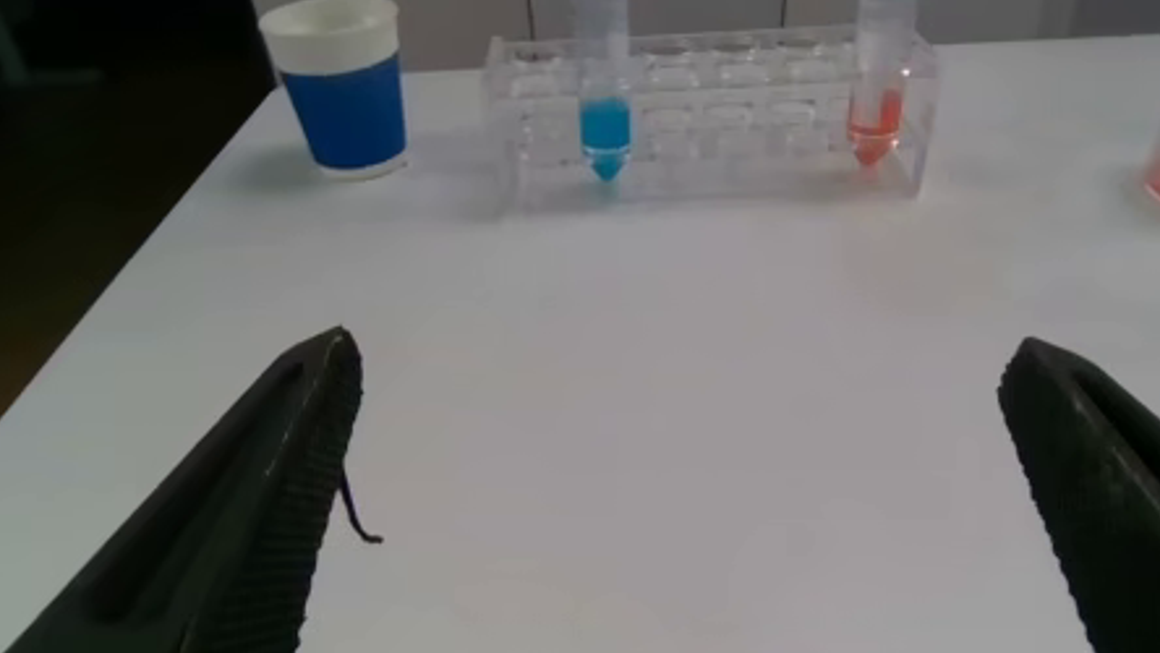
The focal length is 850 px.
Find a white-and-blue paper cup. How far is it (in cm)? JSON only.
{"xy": [346, 97], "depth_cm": 48.4}
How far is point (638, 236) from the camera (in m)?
0.451
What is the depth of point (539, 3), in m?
1.302
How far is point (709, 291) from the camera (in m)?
0.407
